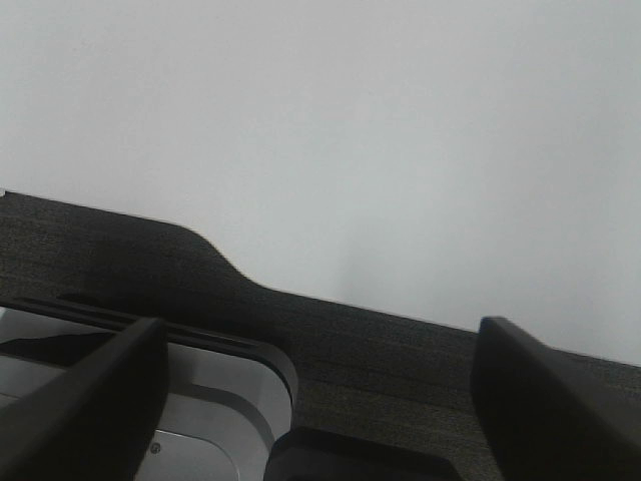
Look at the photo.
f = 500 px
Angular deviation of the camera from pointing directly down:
3°
